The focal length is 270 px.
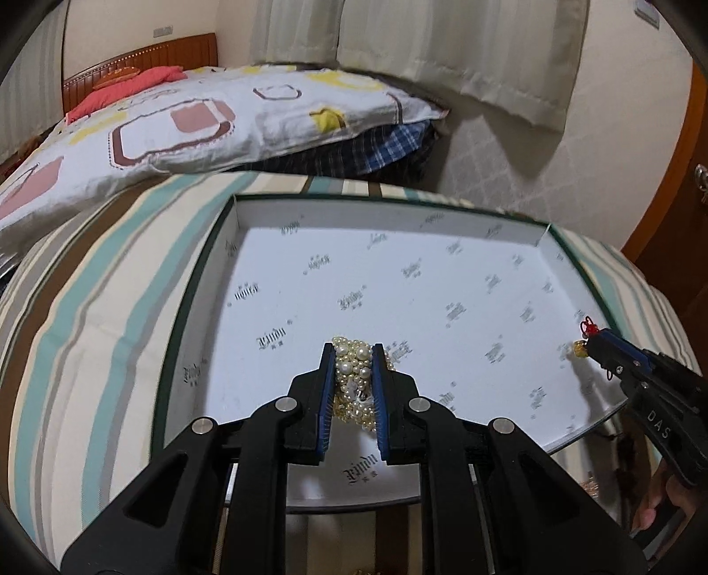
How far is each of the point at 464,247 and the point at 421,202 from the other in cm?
6.1

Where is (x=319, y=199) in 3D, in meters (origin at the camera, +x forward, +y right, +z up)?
(0.216, -0.029, 0.071)

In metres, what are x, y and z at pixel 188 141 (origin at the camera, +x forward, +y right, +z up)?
(0.368, -0.293, 0.256)

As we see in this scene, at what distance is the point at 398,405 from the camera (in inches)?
3.02

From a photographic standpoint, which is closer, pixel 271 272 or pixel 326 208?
pixel 271 272

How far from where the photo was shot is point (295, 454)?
0.193 ft

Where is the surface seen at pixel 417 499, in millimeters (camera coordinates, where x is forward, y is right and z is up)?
(82, 25, -85)

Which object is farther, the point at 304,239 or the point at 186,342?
the point at 304,239

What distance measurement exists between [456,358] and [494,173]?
2.662ft

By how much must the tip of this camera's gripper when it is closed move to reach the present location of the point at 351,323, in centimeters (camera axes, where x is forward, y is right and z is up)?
(4.4, -0.2, 1.0)

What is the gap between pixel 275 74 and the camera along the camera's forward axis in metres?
0.739

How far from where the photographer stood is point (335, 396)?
0.107m

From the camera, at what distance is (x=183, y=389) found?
113mm

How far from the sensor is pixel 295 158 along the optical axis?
20.83 inches

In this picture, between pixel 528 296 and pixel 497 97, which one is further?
pixel 497 97

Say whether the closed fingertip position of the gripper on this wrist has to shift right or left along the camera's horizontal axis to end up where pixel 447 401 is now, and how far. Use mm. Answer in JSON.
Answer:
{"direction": "right", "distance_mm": 55}

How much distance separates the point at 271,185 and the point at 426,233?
0.657 feet

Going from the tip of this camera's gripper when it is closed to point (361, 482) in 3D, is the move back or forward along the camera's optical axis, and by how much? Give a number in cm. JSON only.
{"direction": "back", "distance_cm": 2.1}

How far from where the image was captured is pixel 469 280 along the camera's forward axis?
0.216 m

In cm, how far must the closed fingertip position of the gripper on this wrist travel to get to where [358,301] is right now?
6.2

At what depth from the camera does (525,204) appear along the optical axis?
2.357 feet

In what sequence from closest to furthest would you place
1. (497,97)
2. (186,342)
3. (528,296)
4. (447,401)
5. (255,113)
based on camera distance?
(186,342) < (447,401) < (528,296) < (255,113) < (497,97)

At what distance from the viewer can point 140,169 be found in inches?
11.82

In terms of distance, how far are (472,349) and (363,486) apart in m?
0.113

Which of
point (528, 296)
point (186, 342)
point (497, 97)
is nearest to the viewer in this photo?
point (186, 342)

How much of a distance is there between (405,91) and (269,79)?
445 millimetres

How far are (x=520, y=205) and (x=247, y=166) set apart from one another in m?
0.790
